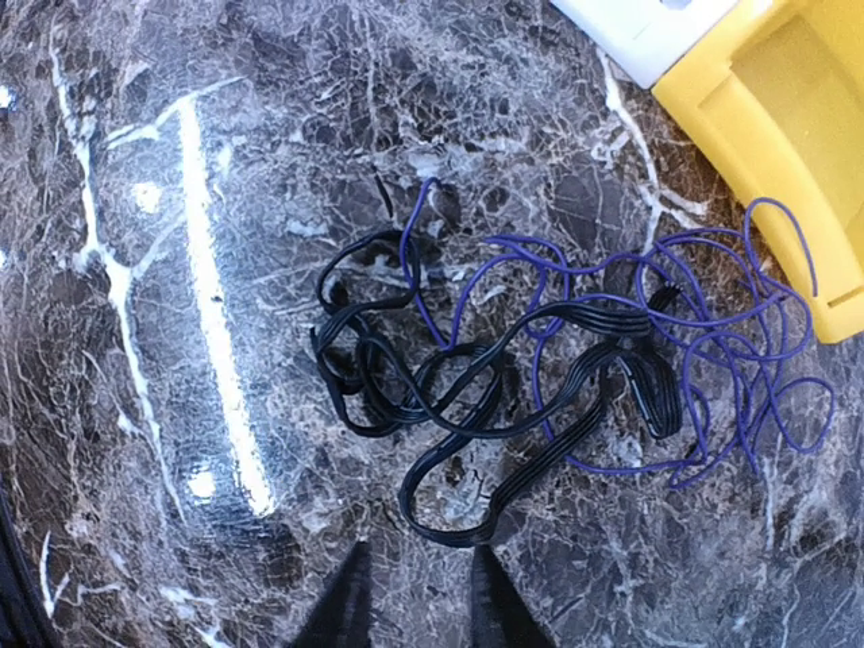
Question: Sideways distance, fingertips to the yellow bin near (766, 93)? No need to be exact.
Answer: right by 0.16 meters

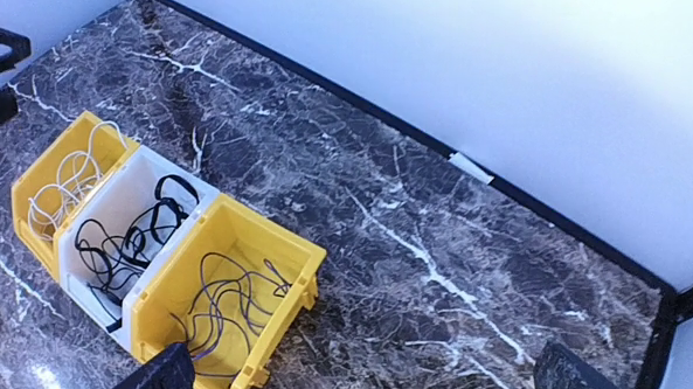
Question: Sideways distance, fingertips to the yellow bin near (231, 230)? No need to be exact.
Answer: left by 0.14 meters

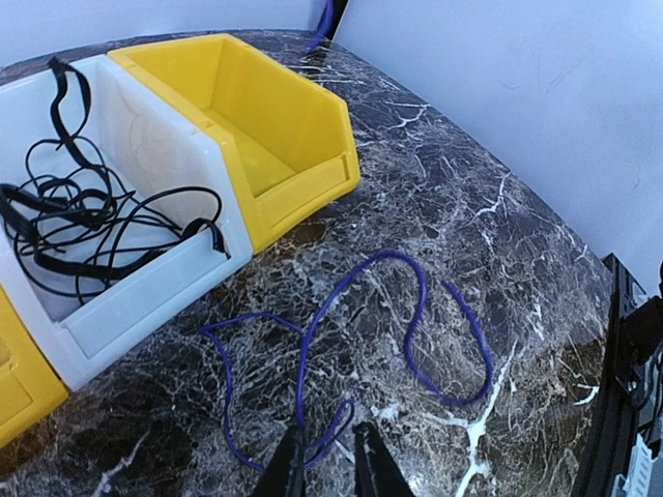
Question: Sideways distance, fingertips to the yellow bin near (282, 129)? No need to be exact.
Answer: left by 0.04 meters

